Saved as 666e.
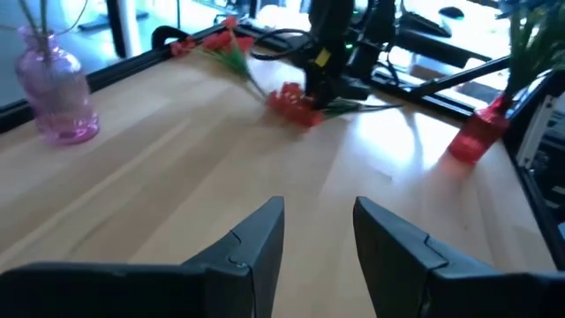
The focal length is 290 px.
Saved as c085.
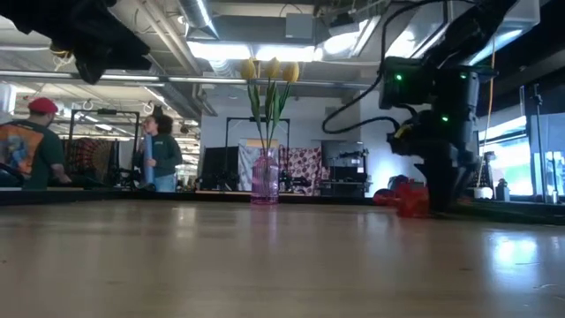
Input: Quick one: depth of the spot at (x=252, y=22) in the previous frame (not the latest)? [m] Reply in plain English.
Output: The distance between the lens and the spot at (x=252, y=22) in the previous frame (not the latest) is 0.802 m.
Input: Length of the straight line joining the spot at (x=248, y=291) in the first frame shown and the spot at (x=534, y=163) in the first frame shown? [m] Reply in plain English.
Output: The estimated distance from the spot at (x=534, y=163) in the first frame shown to the spot at (x=248, y=291) in the first frame shown is 0.819 m.
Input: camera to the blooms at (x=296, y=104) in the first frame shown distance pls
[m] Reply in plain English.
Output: The scene depth at the blooms at (x=296, y=104) in the first frame shown is 0.509 m.
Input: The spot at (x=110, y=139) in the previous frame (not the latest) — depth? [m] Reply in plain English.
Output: In camera coordinates, the spot at (x=110, y=139) in the previous frame (not the latest) has a depth of 0.386 m.
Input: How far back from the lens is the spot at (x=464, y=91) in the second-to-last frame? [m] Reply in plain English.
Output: The depth of the spot at (x=464, y=91) in the second-to-last frame is 0.667 m.
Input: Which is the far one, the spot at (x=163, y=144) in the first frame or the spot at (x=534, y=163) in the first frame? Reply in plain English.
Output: Comparing the spot at (x=534, y=163) in the first frame and the spot at (x=163, y=144) in the first frame, the more distant object is the spot at (x=534, y=163) in the first frame.
